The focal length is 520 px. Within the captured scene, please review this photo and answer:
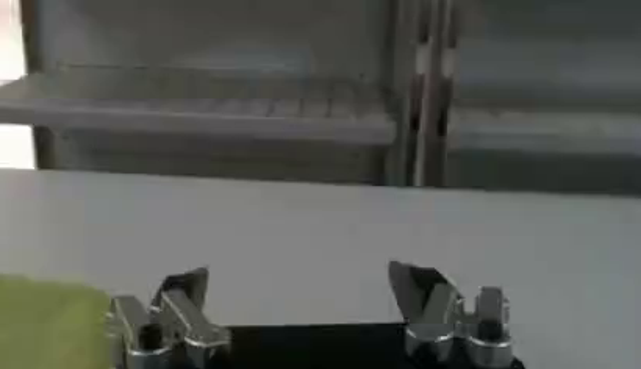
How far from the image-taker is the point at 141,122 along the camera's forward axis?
3.275ft

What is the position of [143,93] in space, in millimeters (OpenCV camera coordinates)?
(-402, -207, 1144)

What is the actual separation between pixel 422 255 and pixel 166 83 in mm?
989

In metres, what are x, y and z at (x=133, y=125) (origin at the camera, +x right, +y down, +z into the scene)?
(-0.369, -0.115, 0.998)

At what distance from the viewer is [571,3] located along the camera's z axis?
1208 mm

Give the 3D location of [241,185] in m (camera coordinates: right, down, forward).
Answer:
(-0.079, 0.001, 0.508)

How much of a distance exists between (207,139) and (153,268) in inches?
39.80

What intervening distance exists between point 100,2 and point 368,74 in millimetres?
701

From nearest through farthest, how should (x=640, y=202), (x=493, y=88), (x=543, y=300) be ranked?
1. (x=543, y=300)
2. (x=640, y=202)
3. (x=493, y=88)

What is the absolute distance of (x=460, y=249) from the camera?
391mm

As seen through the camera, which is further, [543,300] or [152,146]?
[152,146]

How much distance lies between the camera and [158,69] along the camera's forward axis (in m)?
1.33

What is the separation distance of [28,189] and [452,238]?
41.7 centimetres

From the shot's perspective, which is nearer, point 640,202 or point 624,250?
point 624,250

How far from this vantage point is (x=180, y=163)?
138.9 centimetres

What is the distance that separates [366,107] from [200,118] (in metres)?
0.32

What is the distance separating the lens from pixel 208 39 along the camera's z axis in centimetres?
129.1

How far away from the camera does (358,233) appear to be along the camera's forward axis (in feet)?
1.36

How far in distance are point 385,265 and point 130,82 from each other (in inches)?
41.03

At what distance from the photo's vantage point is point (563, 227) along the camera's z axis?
417 millimetres

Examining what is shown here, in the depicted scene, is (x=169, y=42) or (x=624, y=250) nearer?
(x=624, y=250)

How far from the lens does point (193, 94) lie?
1.13 metres

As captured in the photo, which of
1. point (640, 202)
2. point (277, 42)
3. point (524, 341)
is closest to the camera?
point (524, 341)
